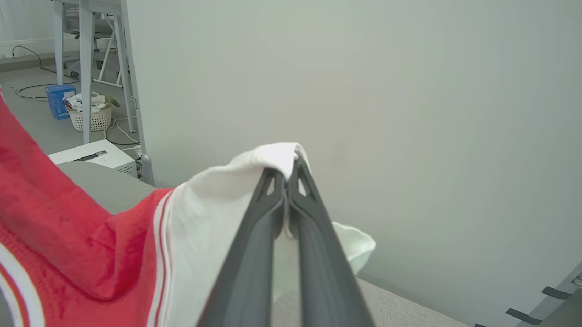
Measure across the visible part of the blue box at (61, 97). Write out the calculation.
True size ≈ 22.6 cm
Endpoints: (60, 85), (64, 118)
Size in the image = sqrt((64 - 60)^2 + (118 - 85)^2) = 33 px
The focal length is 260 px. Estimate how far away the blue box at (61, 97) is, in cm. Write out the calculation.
Depth = focal length * true size / size in the image = 260 * 22.6 / 33 = 178.1 cm
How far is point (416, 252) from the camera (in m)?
0.585
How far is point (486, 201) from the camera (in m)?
0.479
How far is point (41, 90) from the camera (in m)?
2.127
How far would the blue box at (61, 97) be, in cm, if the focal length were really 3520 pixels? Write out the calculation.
Depth = focal length * true size / size in the image = 3520 * 22.6 / 33 = 2410.7 cm
